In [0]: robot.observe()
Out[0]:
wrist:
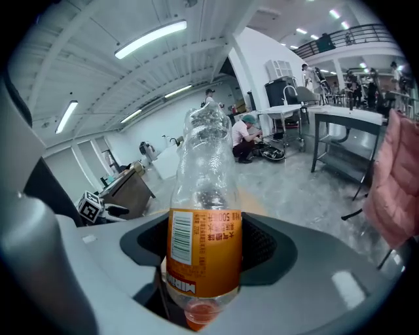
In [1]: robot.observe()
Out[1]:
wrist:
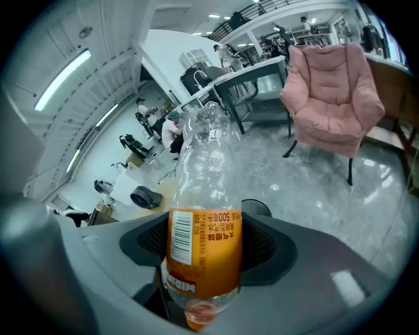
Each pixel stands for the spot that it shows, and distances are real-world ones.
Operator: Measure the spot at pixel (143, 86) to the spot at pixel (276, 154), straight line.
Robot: 18.9 feet
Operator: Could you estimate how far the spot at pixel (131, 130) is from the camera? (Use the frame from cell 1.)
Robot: 13.1 feet
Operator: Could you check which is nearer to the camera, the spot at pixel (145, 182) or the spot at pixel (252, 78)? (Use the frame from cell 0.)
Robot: the spot at pixel (252, 78)
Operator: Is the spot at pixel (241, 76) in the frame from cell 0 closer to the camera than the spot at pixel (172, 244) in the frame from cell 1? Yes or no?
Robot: no
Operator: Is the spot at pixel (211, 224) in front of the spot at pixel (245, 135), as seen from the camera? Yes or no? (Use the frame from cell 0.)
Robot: yes
